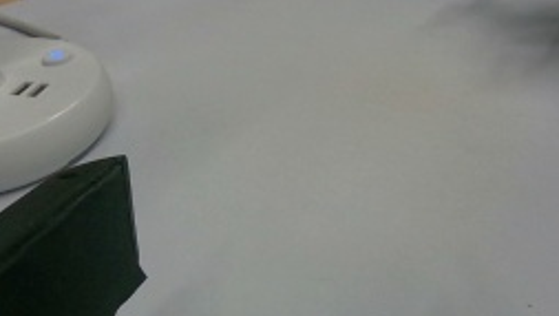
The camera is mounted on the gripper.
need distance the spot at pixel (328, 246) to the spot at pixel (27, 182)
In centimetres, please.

14.2

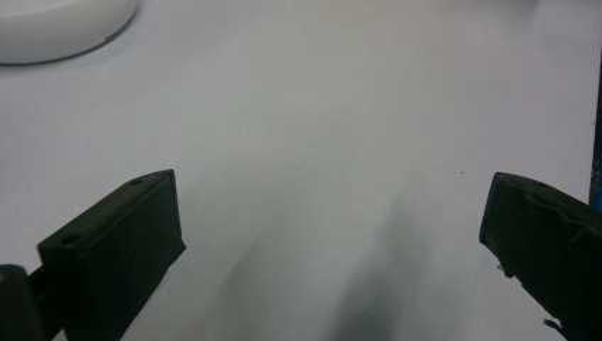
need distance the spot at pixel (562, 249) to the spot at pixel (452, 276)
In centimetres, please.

6.7

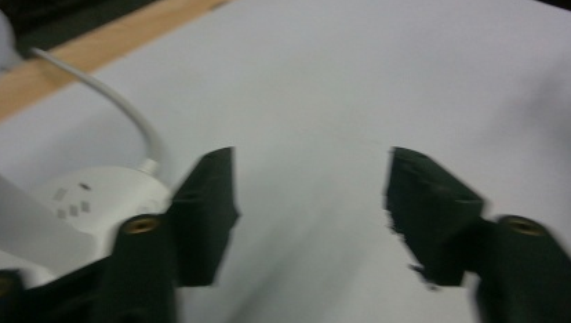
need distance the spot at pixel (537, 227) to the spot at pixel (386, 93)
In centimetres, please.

22.4

